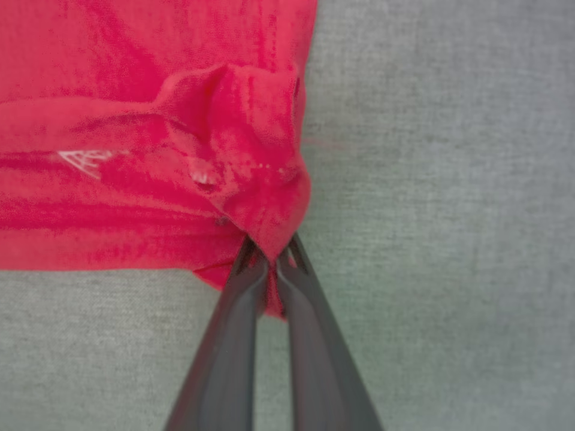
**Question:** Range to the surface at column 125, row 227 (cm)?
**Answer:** 9.8cm

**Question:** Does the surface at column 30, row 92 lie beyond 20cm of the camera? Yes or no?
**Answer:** no

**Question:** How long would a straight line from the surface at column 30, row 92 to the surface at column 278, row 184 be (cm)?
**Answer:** 9.0cm

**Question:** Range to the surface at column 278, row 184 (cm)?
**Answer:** 9.4cm

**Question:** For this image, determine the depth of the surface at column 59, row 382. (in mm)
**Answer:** 111mm

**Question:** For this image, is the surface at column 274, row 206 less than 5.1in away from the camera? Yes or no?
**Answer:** yes

